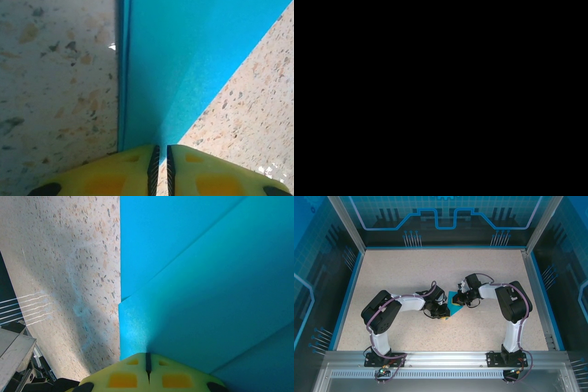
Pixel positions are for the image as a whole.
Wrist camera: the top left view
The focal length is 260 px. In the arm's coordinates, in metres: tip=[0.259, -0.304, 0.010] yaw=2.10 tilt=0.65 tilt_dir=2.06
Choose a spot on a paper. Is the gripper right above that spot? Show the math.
Paper: pixel (191, 20)
Where the gripper would land: (157, 151)
Error right in the image ~ 0.013 m
Error up in the image ~ 0.047 m
Image right, in the arm's axes = (cos(yaw), sin(yaw)) = (cos(2.10), sin(2.10)) = (-0.505, 0.863)
Image up, in the arm's axes = (-sin(yaw), cos(yaw)) = (-0.863, -0.505)
Move = error right * image right + error up * image up = 0.013 * (-0.505, 0.863) + 0.047 * (-0.863, -0.505) = (-0.047, -0.013) m
New position = tip + move = (0.259, -0.304) + (-0.047, -0.013) = (0.212, -0.317) m
Length of the move = sqrt((-0.047)**2 + (-0.013)**2) = 0.049 m
Lined up (within 0.02 m)? 0.049 >= 0.02, so no
